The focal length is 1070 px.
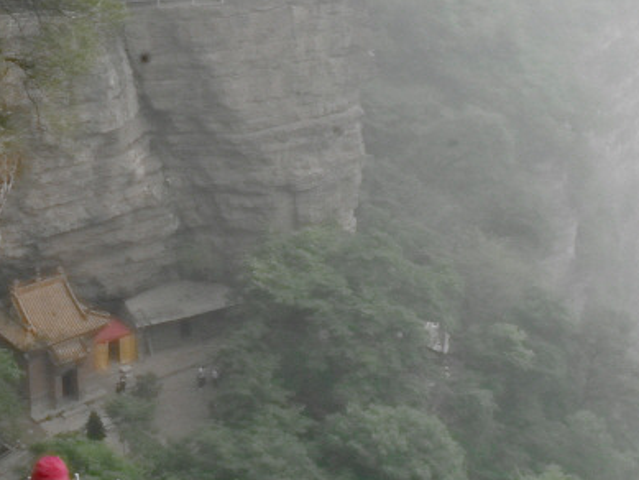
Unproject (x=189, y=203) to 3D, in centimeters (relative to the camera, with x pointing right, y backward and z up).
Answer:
(-300, -2459, 86)

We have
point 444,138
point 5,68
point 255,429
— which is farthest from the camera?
point 444,138

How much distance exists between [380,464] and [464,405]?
4.65 meters

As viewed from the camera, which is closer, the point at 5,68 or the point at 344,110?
the point at 5,68

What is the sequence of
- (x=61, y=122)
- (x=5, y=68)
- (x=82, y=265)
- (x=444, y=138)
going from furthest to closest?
1. (x=444, y=138)
2. (x=82, y=265)
3. (x=61, y=122)
4. (x=5, y=68)

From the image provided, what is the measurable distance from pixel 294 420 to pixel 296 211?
6513mm

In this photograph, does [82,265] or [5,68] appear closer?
[5,68]

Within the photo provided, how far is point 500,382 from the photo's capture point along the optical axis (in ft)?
79.7

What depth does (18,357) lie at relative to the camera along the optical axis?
2051 cm

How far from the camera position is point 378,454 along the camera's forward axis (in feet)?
62.7

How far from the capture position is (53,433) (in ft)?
66.7

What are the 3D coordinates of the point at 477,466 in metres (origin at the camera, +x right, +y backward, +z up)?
(3.22, -22.86, -4.69)

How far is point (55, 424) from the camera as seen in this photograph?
68.0ft

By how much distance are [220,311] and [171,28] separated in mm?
6453

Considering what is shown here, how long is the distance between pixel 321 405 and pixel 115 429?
4.20m

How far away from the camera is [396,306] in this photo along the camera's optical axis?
22.3 meters

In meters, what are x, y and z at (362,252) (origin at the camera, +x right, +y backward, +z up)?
(0.89, -23.61, -0.27)

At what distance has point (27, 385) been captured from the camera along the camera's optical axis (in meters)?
20.8

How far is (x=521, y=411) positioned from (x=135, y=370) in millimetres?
8512

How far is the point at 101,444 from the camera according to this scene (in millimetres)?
16935

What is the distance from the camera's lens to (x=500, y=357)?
24.4 metres

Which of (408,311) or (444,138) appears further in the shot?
(444,138)

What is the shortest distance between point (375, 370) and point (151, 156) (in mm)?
7046
